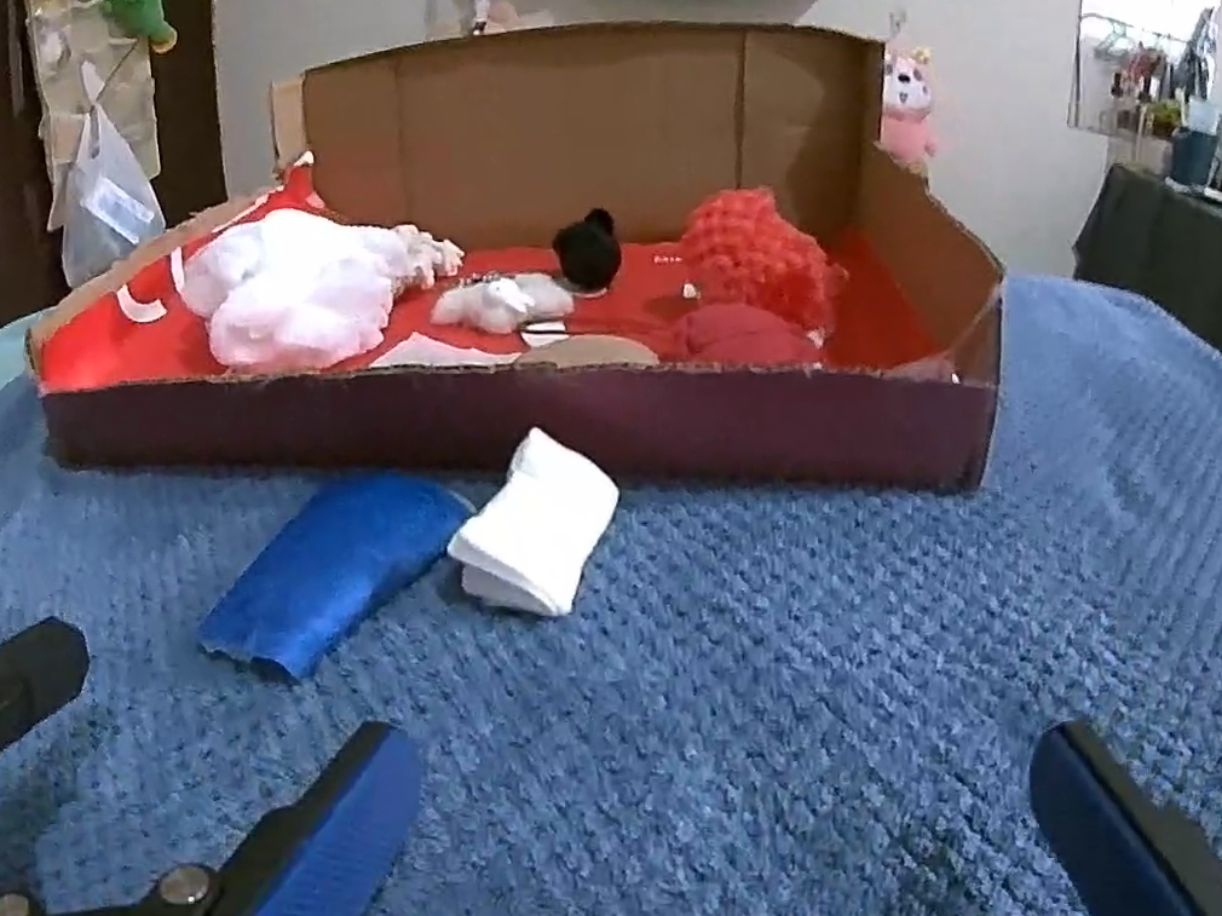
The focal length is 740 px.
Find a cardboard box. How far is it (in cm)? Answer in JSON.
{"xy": [488, 143], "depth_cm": 38.8}
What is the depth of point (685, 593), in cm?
18.3
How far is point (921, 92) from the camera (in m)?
1.05
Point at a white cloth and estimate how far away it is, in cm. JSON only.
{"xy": [528, 542], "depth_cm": 17.0}
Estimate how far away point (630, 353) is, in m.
0.27
